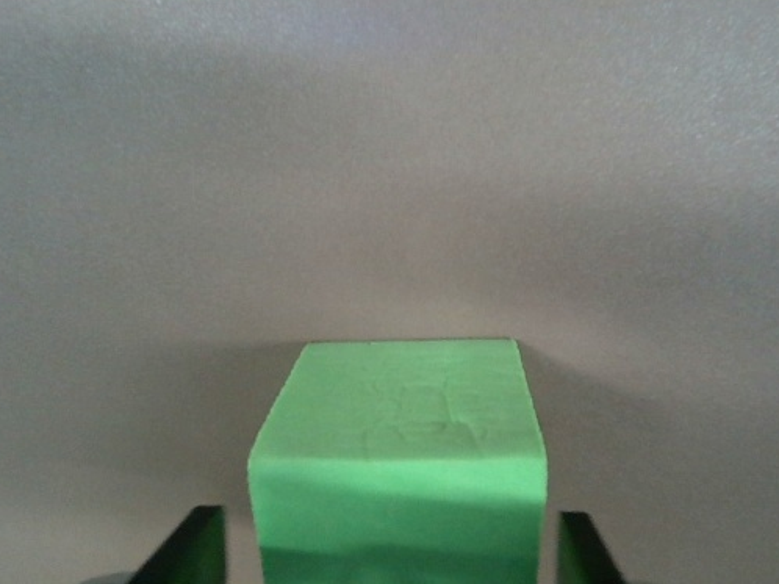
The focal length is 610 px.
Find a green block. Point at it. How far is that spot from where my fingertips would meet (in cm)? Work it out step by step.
Where the fingertips would meet: at (392, 544), depth ≈ 16.4 cm
Green block: at (399, 461), depth ≈ 11.8 cm
Forward = object depth - fingertip depth = 11.8 - 16.4 = -4.6 cm
Right of the fingertips ≈ 0.4 cm
Down from the fingertips ≈ -3.4 cm
Straight-line distance = sqrt(forward^2 + right^2 + down^2) = sqrt((-4.6)^2 + 0.4^2 + (-3.4)^2) = 5.7 cm
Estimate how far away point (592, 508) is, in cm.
18.8
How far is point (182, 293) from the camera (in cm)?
17.0
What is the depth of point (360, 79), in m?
0.15
